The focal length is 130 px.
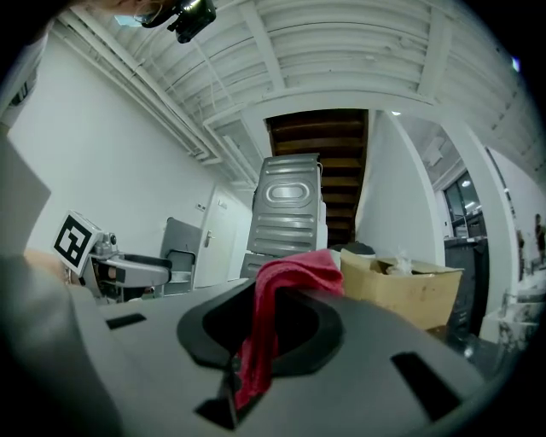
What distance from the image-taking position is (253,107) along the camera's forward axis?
1.189 metres

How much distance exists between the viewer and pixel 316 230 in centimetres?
77.3

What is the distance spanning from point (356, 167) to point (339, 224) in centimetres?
107.3

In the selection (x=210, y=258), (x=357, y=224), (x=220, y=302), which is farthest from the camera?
(x=210, y=258)

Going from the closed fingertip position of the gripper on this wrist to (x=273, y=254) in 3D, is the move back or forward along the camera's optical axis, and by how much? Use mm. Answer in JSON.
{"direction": "forward", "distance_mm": 704}

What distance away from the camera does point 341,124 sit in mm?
1217

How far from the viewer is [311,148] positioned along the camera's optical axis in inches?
60.24

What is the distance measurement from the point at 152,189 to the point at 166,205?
12.46 inches

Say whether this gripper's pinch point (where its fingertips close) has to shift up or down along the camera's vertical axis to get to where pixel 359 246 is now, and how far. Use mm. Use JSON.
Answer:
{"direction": "down", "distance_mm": 239}

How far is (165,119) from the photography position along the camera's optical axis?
50.14 inches

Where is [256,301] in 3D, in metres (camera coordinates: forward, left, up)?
(0.096, 0.008, -0.070)

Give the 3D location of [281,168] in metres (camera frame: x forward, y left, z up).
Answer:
(1.009, -0.132, 0.403)

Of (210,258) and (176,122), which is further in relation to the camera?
(210,258)

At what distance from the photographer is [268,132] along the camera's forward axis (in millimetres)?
1518

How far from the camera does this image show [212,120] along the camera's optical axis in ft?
4.331

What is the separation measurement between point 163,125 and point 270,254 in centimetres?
218.1

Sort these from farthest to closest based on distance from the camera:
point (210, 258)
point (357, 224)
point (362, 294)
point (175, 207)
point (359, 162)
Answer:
point (210, 258) > point (357, 224) > point (175, 207) > point (359, 162) > point (362, 294)

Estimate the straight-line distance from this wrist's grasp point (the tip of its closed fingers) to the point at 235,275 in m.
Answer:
3.470

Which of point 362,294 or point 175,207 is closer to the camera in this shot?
point 362,294

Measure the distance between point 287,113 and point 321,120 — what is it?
0.442 meters

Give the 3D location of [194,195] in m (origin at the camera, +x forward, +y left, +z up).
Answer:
(2.076, 1.257, 0.400)

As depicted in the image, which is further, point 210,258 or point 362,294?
point 210,258

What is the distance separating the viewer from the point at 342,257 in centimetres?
81.0

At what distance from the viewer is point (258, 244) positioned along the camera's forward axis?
86.6 cm

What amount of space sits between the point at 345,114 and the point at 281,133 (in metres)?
0.865

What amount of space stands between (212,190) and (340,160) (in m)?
2.321

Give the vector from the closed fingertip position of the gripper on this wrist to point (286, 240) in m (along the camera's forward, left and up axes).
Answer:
(0.710, -0.138, -0.092)
